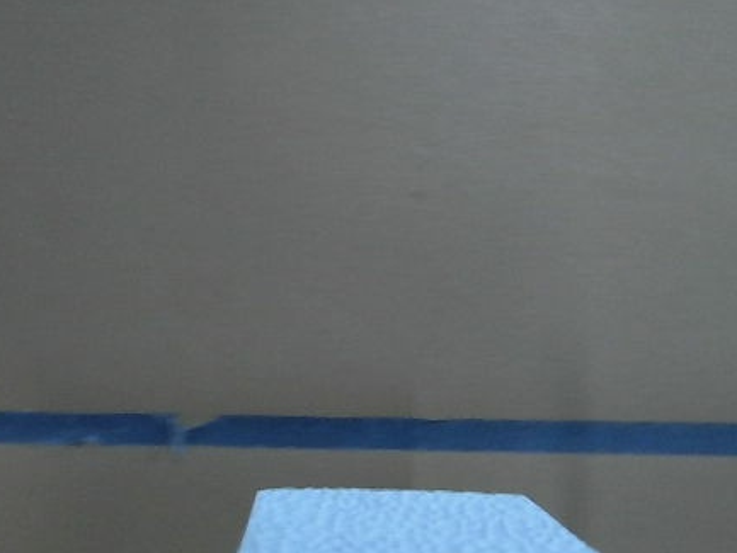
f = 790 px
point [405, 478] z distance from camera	23.8 cm
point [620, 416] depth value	24.1 cm
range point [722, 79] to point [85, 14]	20.5 cm
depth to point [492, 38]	25.4 cm
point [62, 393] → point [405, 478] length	10.8 cm
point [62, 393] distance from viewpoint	23.7 cm
